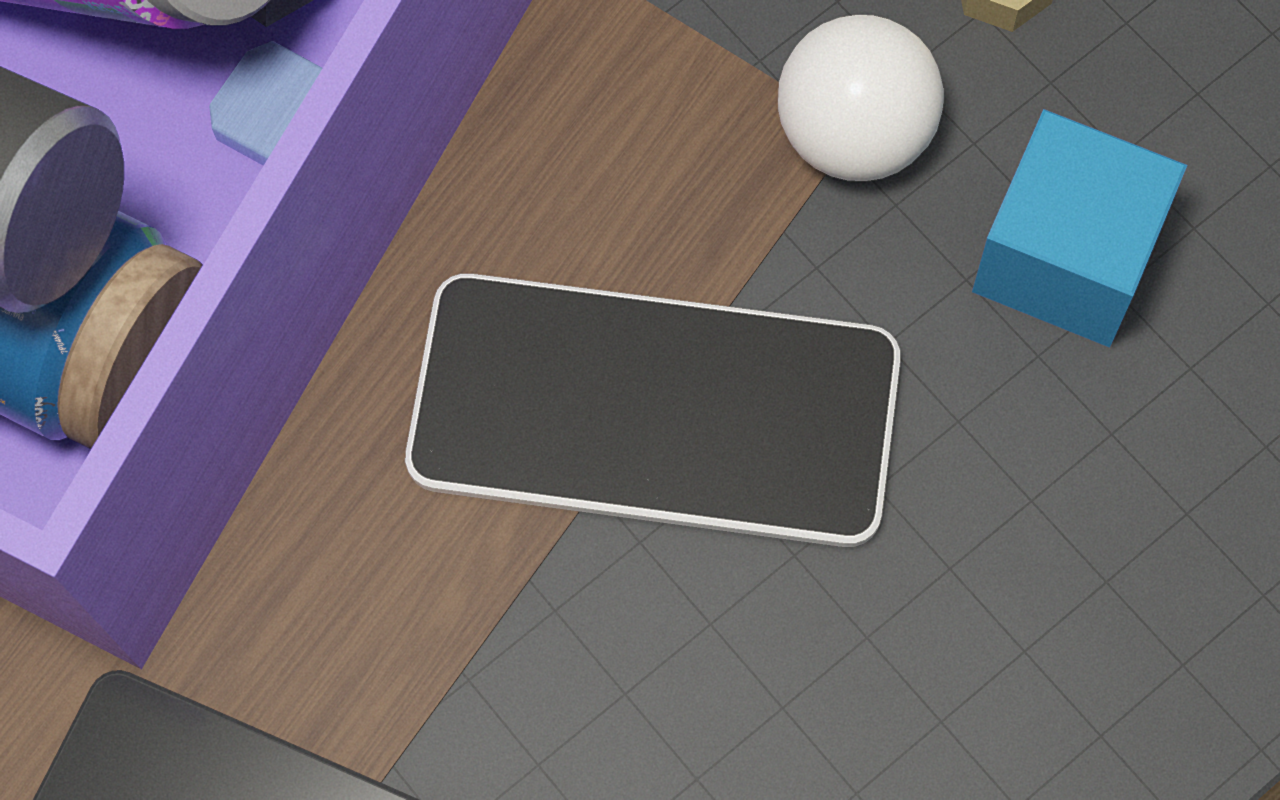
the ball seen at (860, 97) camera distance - 83.8 cm.
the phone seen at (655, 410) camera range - 85.3 cm.
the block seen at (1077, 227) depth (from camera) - 82.7 cm.
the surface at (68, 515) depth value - 72.8 cm.
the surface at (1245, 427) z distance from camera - 85.7 cm.
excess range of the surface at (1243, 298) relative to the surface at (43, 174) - 14.0 cm.
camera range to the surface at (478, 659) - 83.7 cm.
